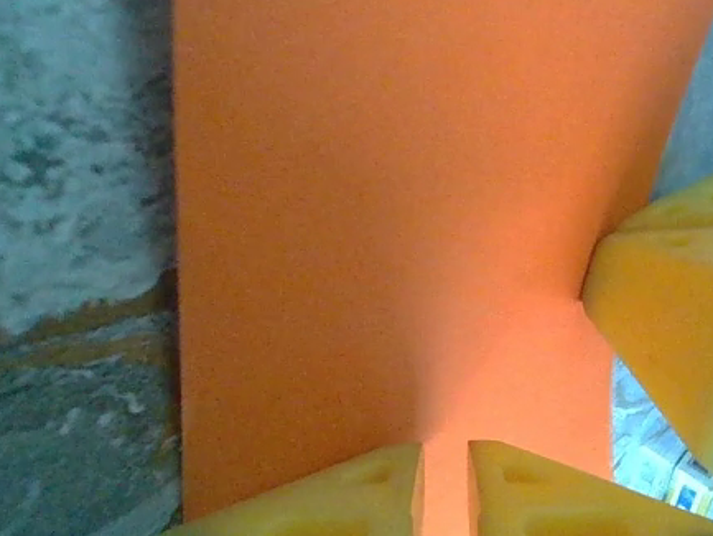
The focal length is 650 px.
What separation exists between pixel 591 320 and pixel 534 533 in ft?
0.18

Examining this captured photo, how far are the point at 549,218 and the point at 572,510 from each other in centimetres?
4.3

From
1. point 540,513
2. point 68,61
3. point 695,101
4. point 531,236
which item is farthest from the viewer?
point 695,101

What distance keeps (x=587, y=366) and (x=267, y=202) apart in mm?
96

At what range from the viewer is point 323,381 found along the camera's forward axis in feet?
0.24

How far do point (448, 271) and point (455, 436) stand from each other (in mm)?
33

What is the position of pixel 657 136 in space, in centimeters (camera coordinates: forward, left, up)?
(11.0, -5.4, 2.4)

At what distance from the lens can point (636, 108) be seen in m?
0.10

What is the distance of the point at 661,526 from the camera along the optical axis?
0.207 feet

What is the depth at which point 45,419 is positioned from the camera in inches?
2.14

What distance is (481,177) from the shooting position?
0.08 meters

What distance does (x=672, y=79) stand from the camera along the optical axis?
0.10m

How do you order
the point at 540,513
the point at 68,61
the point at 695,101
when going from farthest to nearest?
the point at 695,101
the point at 540,513
the point at 68,61

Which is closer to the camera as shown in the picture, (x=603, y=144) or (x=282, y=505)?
(x=282, y=505)

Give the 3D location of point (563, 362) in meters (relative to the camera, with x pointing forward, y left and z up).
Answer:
(0.122, -0.040, -0.018)

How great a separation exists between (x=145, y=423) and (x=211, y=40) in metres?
0.03

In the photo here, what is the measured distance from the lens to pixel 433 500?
0.11 m

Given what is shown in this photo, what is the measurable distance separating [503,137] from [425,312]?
0.079ft

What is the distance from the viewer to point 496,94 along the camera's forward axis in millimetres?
73

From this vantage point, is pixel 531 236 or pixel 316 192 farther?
pixel 531 236

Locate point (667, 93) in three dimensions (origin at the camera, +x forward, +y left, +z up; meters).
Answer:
(0.105, -0.054, 0.030)

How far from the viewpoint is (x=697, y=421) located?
0.318 ft

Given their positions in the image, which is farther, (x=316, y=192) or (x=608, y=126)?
(x=608, y=126)
